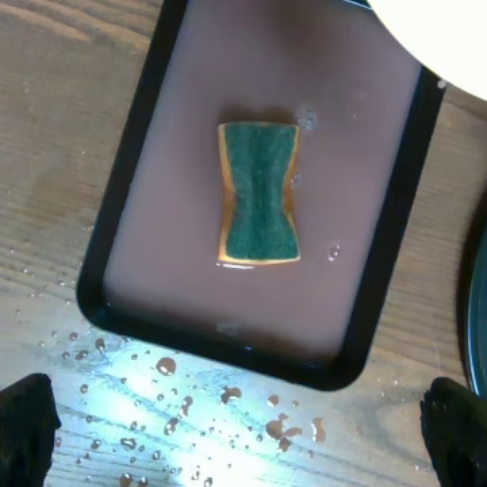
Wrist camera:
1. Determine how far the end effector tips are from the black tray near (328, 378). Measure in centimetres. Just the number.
23.6
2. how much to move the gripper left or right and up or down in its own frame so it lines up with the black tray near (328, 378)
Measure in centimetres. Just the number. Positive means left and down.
-6.3, 15.2
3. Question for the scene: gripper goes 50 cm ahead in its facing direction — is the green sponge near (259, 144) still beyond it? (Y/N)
N.
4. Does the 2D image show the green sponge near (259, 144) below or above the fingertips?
Above.
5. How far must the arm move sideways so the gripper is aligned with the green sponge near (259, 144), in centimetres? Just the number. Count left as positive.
-1.2
